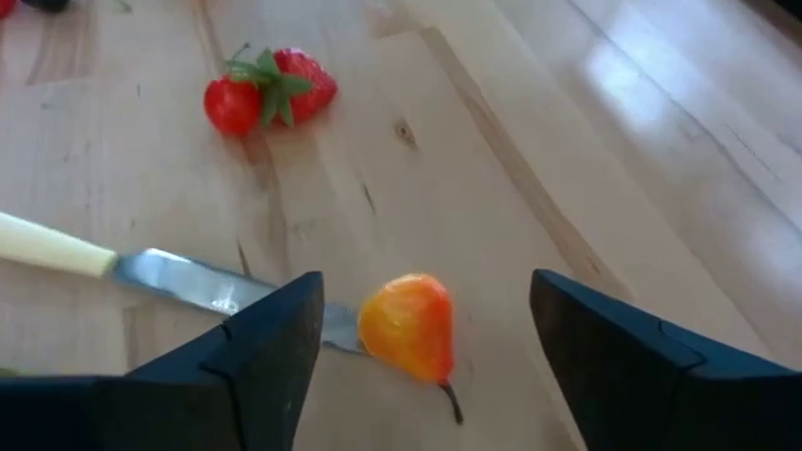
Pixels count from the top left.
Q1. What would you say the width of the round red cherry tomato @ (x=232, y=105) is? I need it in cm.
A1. 2.4 cm

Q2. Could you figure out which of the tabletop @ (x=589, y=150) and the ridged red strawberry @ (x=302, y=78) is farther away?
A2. The tabletop is deeper.

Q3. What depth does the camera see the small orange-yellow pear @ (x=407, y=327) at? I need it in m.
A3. About 0.124 m from the camera.

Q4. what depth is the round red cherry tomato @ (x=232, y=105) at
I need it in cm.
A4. The depth is 17.0 cm.

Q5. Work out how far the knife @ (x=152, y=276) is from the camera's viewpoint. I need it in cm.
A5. The camera is 14.5 cm from the knife @ (x=152, y=276).

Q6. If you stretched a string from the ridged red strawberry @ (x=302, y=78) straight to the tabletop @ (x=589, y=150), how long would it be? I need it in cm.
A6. ~13.8 cm

